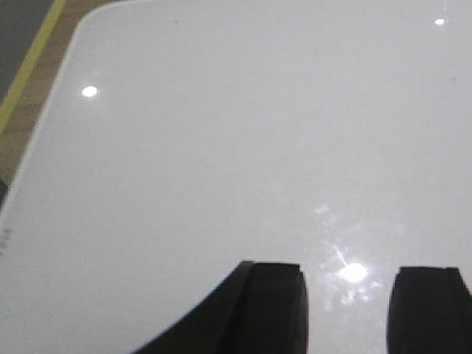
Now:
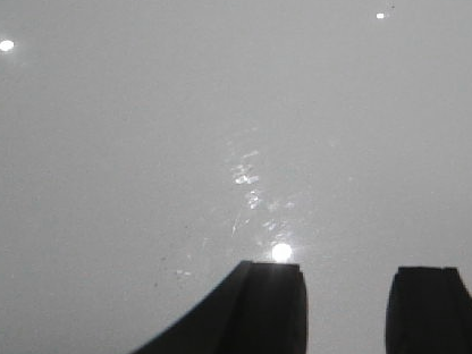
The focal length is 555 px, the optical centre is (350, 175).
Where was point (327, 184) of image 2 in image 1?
hidden
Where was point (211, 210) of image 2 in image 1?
hidden
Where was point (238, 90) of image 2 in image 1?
[308, 181]
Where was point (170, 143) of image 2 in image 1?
[249, 242]
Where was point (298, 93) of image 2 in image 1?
[365, 180]
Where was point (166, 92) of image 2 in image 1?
[241, 189]
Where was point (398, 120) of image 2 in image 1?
[466, 203]
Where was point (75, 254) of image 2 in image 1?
out of view
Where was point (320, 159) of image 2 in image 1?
[391, 250]
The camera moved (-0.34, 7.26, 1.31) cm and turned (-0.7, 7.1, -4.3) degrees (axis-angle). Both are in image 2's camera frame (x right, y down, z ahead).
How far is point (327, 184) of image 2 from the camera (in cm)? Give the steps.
Match in image 1: hidden, so can't triangulate
Depth ≈ 44.9 cm
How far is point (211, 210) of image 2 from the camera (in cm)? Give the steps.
Match in image 1: hidden, so can't triangulate
Depth ≈ 43.2 cm
